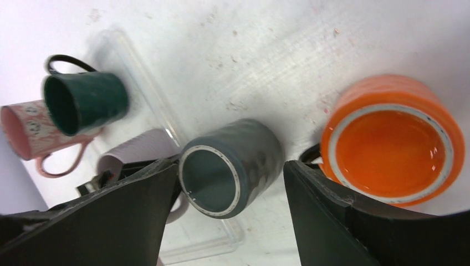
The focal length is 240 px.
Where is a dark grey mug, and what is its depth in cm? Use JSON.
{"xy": [232, 159], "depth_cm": 21.3}
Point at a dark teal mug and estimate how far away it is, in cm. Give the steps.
Pixel: (85, 96)
Edges: (45, 101), (117, 77)
Span in the image = √((117 − 45)² + (101 − 77)²) = 76 px
True span ≈ 10.9 cm
Distance = focal length × true span ÷ span in the image = 240 × 10.9 ÷ 76 = 34.4 cm
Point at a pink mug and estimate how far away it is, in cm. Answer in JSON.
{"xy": [35, 137], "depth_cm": 34.8}
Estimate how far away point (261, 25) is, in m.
0.253
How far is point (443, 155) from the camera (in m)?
0.141
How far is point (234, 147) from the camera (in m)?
0.223
